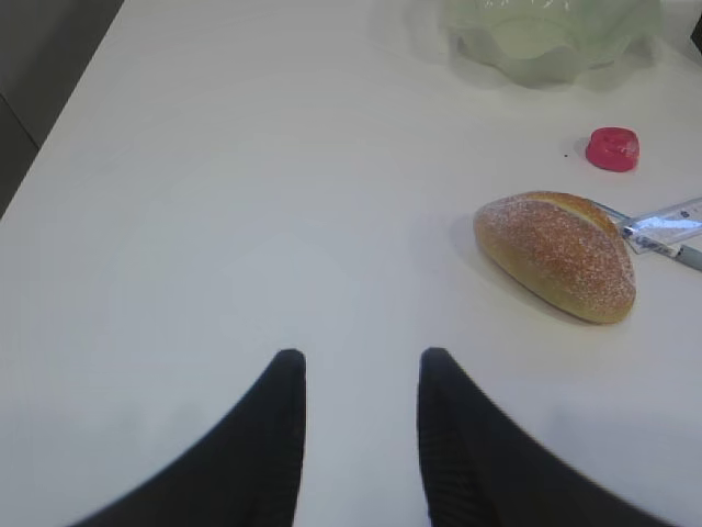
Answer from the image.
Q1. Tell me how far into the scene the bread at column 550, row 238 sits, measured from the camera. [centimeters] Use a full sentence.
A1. The bread at column 550, row 238 has a depth from the camera of 34.5 cm.

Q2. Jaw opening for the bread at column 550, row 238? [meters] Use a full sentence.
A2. The bread at column 550, row 238 is roughly 0.070 m across.

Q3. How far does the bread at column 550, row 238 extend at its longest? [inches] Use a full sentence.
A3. The real-world length of the bread at column 550, row 238 comes to approximately 4.2 in.

